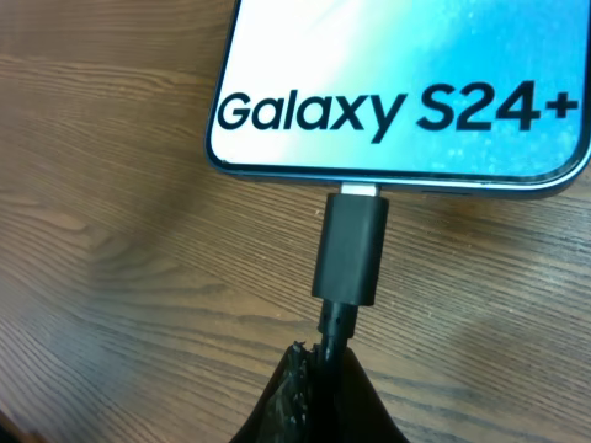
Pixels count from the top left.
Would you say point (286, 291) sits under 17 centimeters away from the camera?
no
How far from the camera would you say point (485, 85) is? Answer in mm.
65 millimeters
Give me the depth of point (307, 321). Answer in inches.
10.3 inches
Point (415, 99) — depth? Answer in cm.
7.1 centimeters
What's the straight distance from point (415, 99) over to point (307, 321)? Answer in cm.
20.9 centimeters
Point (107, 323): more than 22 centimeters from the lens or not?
yes
